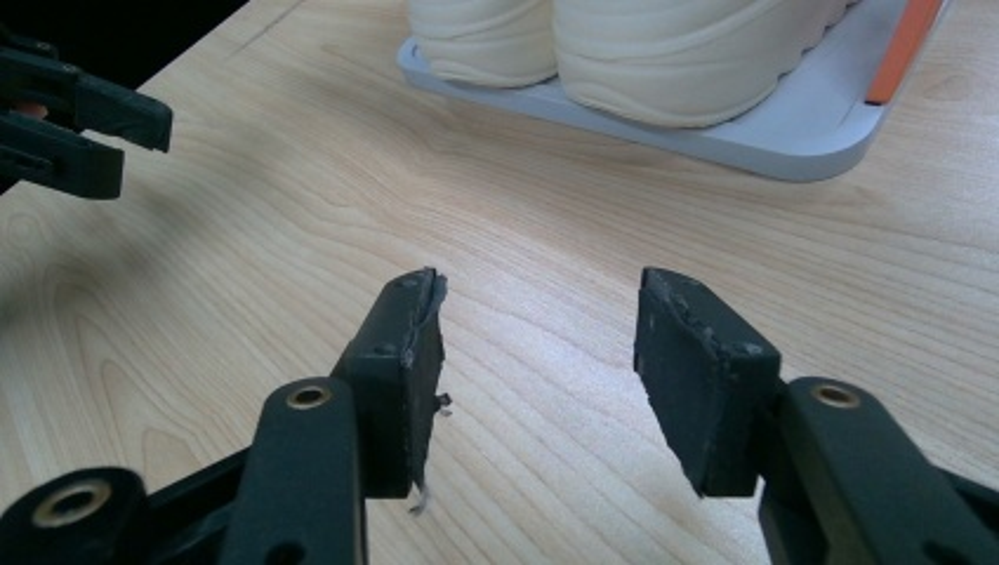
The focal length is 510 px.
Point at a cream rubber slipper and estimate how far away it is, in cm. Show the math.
Location: (675, 64)
Opposite edges: (559, 63), (797, 63)
Span in the image = 797 - 559 = 238 px
True span ≈ 8.3 cm
Depth = focal length · true span / span in the image = 510 · 8.3 / 238 = 17.8 cm
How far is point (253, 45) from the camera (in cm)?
39.9
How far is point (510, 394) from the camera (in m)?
0.171
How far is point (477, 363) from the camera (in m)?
0.181
